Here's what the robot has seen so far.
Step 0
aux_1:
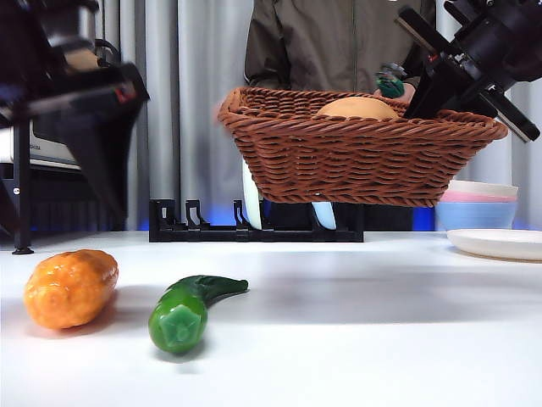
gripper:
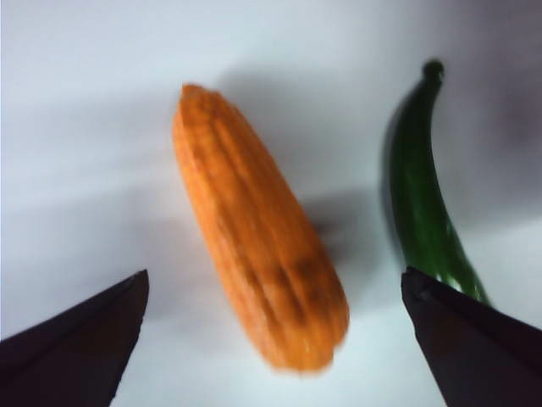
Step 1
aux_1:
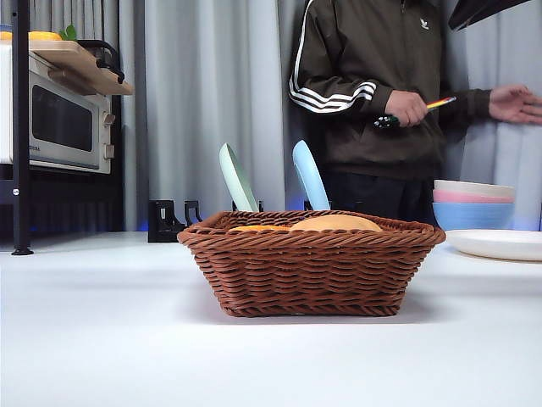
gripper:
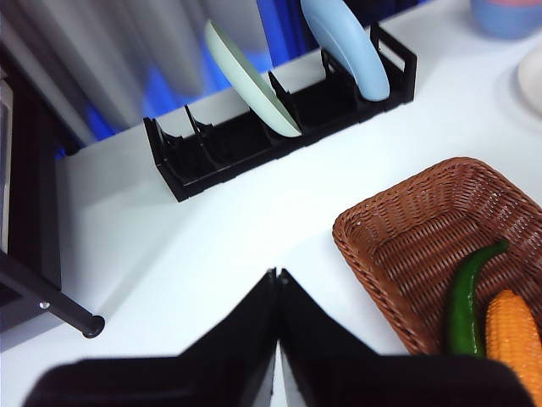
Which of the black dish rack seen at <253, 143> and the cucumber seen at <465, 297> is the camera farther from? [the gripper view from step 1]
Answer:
black dish rack
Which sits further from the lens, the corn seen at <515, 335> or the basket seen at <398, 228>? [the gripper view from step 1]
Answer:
basket
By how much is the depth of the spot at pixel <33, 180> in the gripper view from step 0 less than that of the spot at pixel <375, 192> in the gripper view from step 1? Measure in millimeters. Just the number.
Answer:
330
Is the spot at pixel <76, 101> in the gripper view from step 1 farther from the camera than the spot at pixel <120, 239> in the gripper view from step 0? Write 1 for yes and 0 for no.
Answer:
1
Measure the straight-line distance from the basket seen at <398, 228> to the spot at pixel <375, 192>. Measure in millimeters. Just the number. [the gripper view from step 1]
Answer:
80
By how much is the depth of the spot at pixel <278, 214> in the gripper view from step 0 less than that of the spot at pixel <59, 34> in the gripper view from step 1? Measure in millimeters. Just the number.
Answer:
417
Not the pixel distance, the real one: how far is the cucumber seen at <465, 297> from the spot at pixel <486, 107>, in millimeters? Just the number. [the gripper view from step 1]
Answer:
339
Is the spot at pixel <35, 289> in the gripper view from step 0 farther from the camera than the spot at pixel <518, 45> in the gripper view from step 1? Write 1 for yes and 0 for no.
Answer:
0
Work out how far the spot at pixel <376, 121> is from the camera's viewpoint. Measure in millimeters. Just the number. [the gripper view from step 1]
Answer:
604
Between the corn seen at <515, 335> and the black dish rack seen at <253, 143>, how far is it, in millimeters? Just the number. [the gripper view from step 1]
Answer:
416
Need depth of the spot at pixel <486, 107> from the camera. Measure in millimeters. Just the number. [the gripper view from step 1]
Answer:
579
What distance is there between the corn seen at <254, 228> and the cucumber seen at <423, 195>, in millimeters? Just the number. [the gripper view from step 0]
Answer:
94
